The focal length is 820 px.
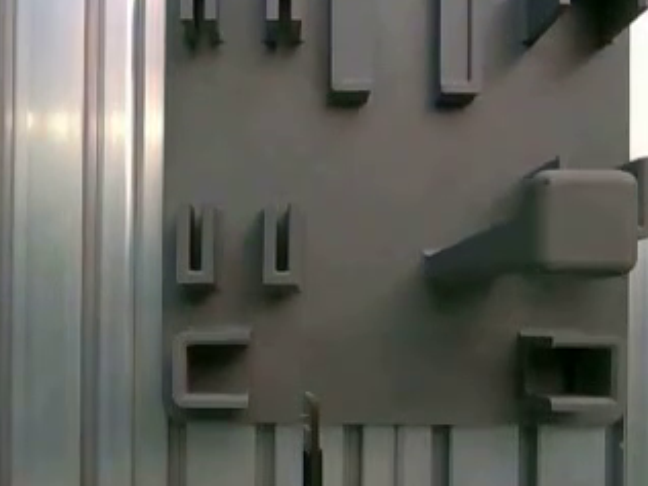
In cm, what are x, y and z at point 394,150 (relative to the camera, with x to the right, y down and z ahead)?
(3.1, -4.0, 37.1)

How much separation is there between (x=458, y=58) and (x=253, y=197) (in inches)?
4.20

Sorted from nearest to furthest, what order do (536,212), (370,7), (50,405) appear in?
(536,212), (50,405), (370,7)

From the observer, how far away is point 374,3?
37.8cm

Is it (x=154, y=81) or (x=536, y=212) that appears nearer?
(x=536, y=212)

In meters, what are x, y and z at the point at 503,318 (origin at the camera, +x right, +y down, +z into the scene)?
(0.079, 0.034, 0.367)

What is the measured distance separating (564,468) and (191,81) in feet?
0.789

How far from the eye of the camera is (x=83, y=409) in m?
0.349

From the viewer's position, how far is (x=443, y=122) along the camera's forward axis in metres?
0.375

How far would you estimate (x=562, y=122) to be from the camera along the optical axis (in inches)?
14.98

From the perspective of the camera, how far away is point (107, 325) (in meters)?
0.355

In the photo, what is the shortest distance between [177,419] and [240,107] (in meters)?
0.140

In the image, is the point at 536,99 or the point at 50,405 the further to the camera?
the point at 536,99

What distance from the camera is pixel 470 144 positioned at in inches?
14.75

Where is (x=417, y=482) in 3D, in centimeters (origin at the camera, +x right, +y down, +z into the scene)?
(4.2, 10.8, 35.9)

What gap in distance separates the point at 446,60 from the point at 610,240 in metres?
0.161

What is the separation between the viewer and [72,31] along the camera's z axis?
37.1 centimetres

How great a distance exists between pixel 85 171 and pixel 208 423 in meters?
0.125

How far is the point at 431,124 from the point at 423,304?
0.262 feet

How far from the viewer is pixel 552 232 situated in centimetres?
23.0

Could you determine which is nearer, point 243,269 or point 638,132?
point 243,269

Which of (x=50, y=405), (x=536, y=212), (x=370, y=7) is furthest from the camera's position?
(x=370, y=7)

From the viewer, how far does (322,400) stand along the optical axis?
0.356m
